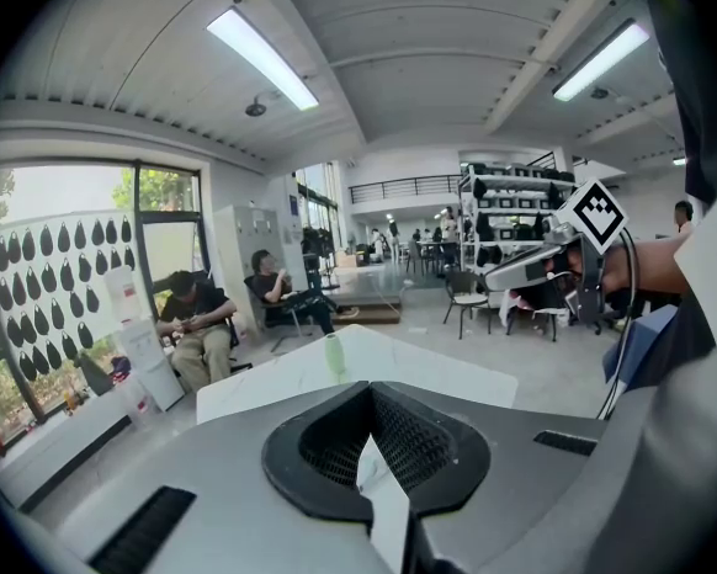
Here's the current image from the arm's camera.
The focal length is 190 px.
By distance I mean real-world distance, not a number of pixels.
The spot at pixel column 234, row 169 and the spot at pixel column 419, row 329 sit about 3.71 m from each other.
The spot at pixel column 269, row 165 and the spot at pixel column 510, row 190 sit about 4.22 m from each other.
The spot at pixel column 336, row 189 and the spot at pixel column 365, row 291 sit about 3.29 m from each other.
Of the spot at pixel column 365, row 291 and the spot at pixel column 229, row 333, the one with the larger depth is the spot at pixel column 365, row 291.
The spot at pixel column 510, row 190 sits 2.23 m from the camera.
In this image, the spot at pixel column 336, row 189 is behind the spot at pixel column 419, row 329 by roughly 2.67 m.
